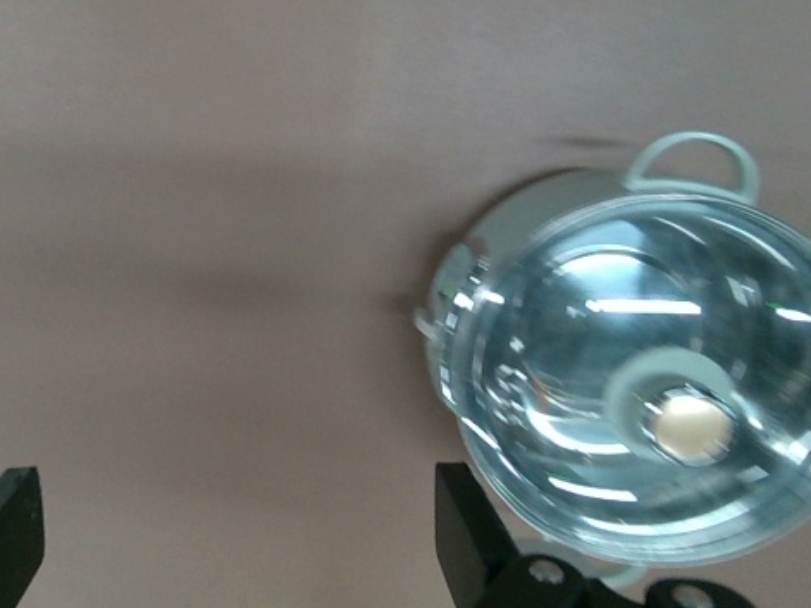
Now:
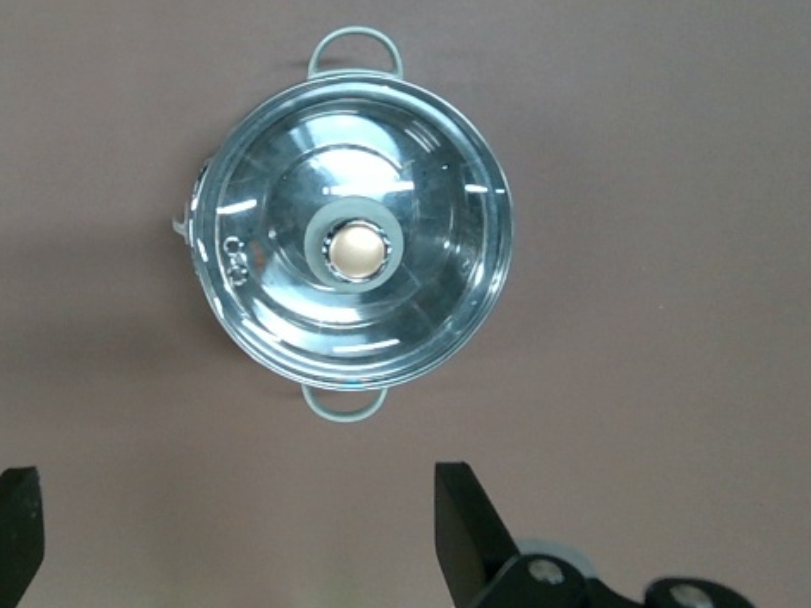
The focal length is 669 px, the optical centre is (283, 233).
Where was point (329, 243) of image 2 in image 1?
[654, 410]
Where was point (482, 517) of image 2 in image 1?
on the gripper
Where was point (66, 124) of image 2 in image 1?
[287, 173]
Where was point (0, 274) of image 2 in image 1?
[188, 323]
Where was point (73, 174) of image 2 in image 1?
[286, 228]
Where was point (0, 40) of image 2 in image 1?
[229, 70]
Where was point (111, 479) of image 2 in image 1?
[271, 556]
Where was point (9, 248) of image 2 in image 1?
[202, 297]
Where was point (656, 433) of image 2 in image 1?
out of view
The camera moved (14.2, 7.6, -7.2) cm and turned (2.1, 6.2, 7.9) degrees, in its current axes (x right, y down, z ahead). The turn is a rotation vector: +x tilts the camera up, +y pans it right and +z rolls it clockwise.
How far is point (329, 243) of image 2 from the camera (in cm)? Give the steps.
Match in image 1: (654, 410)
Lens distortion: small
With the camera's turn undone = (654, 410) rotated by (-2.1, -6.2, -7.9) degrees = (588, 381)
Shift in x = 588 - 329 = 259 px
Pixels from centre = 588 - 283 = 305 px
Depth = (focal length * move right - pixels from centre * move ahead) / shift = (669 * 14.2 - 305 * (-7.2)) / 259 = (9499.8 - (-2196)) / 259 = 11695.8 / 259 = 45.2 cm
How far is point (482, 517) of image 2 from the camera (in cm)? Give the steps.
Match in image 1: it moves with the camera, so can't triangulate
Depth by eye ~ 12.2 cm
